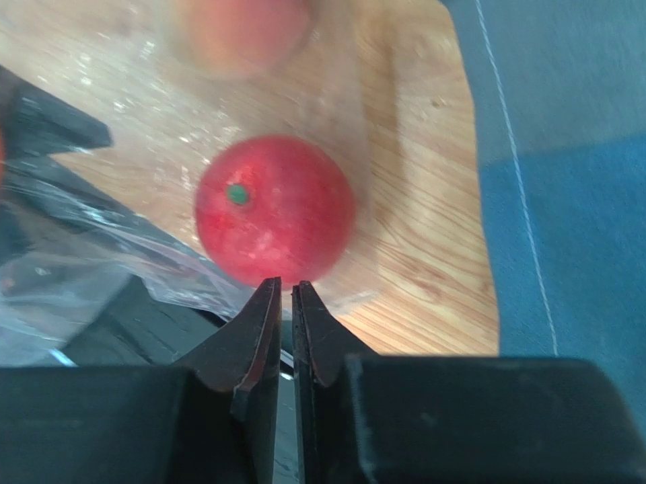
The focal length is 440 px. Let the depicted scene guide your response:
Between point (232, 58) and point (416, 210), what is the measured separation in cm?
14.1

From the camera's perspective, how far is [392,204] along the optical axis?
0.775 ft

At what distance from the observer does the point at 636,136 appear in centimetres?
10.2

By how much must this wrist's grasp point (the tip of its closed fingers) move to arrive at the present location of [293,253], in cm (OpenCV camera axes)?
(0.1, -1.2, 2.8)

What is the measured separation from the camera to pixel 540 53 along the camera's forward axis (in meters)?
0.12

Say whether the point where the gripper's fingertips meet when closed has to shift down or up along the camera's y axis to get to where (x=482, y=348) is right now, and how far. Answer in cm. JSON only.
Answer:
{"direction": "down", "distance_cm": 3.9}

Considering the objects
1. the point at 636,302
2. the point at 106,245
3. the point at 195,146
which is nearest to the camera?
the point at 636,302

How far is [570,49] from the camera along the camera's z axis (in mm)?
107

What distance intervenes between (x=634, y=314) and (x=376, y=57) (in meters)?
0.16

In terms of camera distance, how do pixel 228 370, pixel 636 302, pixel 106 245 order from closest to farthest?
pixel 228 370
pixel 636 302
pixel 106 245

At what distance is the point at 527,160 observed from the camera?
5.47 inches

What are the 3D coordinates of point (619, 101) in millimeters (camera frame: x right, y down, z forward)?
(66, -31, 102)

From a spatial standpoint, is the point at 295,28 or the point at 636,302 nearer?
the point at 636,302

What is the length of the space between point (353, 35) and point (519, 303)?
154 mm

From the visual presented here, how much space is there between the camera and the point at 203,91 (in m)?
0.27

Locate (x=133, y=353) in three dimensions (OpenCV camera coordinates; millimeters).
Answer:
(-149, 88, 329)

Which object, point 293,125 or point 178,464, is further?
point 293,125

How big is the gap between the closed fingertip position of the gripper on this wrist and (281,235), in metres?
0.03

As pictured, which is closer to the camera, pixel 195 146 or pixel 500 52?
pixel 500 52

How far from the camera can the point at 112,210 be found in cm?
30.9

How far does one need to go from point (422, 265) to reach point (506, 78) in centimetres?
11.9

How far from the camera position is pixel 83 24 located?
0.29 m

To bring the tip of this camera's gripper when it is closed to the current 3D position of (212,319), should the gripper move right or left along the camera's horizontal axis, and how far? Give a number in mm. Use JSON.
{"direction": "left", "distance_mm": 64}

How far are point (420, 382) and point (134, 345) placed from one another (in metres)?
0.34

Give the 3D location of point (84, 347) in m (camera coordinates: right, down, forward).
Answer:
(-0.198, 0.088, 0.344)

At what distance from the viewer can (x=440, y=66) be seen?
0.21 meters

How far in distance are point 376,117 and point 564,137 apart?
122 millimetres
